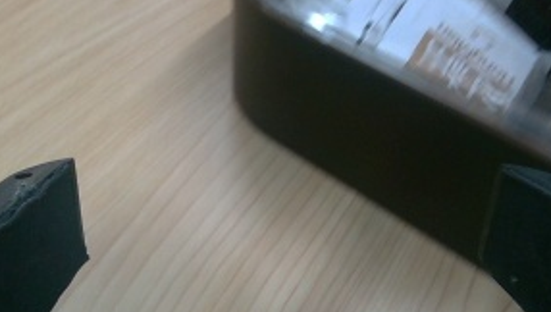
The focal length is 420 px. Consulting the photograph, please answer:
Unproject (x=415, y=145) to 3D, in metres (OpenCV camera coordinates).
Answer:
(0.044, -0.003, 0.138)

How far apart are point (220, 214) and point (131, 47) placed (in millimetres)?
106

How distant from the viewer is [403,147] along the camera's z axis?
14.1cm

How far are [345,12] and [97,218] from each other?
0.14 metres

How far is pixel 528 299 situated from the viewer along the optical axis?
0.08 m

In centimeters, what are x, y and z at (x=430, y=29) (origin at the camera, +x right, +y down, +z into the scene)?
(6.1, -5.0, 17.1)

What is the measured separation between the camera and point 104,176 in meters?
0.17

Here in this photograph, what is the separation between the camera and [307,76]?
0.14 meters

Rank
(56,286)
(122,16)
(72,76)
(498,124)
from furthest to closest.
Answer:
(122,16), (72,76), (498,124), (56,286)

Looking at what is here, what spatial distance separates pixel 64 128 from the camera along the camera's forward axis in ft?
0.59

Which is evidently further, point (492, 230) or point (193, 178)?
point (193, 178)

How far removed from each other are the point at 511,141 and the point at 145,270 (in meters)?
0.12

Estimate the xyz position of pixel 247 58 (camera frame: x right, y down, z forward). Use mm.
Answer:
(-11, -38, 162)

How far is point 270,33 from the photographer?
0.468ft

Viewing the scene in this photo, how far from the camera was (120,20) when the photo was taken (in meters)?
0.22

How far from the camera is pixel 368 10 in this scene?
7.76 inches

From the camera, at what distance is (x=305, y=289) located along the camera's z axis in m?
0.15

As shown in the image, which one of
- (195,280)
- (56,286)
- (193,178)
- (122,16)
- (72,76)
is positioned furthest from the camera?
(122,16)

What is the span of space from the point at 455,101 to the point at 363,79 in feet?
0.09

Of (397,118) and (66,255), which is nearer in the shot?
(66,255)

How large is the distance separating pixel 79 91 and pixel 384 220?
149 mm

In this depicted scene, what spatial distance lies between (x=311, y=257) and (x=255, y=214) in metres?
0.03

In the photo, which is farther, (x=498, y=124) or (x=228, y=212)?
(x=228, y=212)
